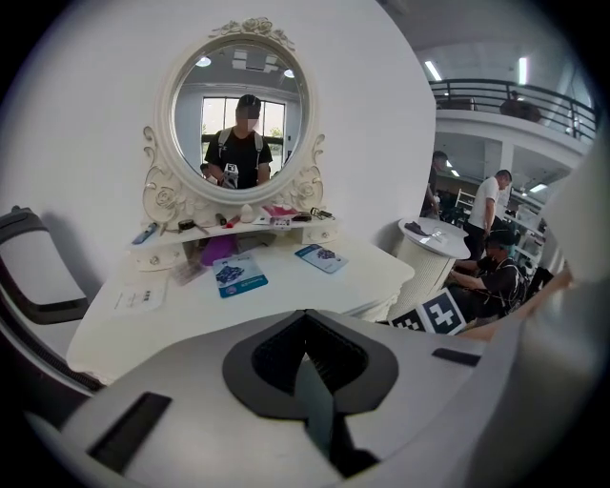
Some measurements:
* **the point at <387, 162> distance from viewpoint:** 0.724 metres
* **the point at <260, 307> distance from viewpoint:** 0.267 metres
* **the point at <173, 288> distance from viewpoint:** 0.264 metres
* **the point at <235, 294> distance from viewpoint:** 0.285 metres
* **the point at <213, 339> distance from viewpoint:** 0.061 metres
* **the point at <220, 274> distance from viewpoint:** 0.330 metres
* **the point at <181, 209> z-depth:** 0.369 metres
